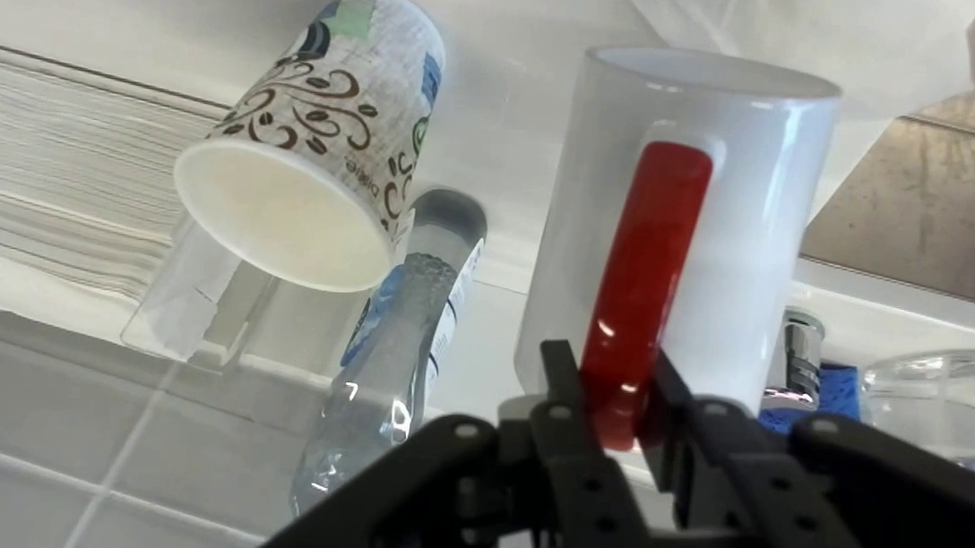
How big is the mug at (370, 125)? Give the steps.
Real size: about 12.9 cm
Endpoints: (241, 257), (444, 51)
Size in the image = sqrt((444 - 241)^2 + (257 - 51)^2) = 289 px
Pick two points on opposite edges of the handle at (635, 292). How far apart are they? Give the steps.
Real size: about 1.6 cm
Endpoints: (601, 283), (671, 303)
Size in the image = sqrt((671 - 601)^2 + (303 - 283)^2) = 73 px
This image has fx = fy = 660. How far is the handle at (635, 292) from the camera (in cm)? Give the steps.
Distance = focal length * real size / size in the image = 660 * 1.6 / 73 = 14.5 cm
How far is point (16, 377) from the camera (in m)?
0.430
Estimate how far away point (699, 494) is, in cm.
11.7
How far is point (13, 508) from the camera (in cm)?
39.1
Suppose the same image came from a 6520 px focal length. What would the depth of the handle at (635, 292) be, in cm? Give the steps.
Distance = focal length * real size / size in the image = 6520 * 1.6 / 73 = 142.9 cm
